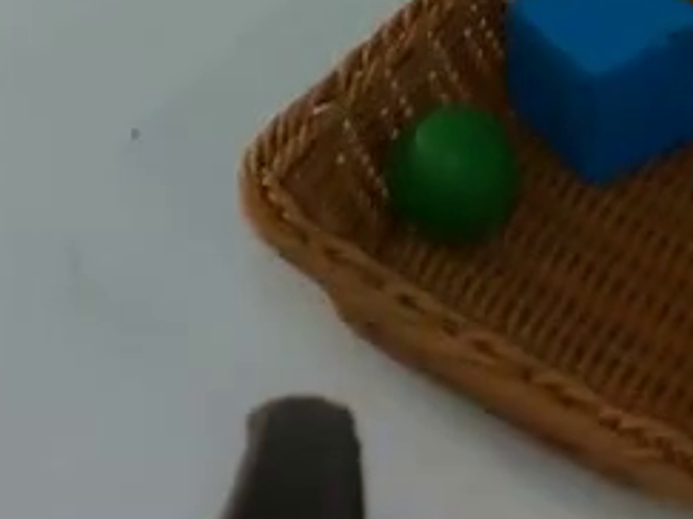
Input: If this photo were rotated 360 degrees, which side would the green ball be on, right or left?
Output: Right
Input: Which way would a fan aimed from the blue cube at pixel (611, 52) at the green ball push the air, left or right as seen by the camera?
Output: Left
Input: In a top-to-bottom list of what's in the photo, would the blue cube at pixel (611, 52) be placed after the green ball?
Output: No
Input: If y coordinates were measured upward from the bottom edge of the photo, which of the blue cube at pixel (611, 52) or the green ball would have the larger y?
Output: The blue cube
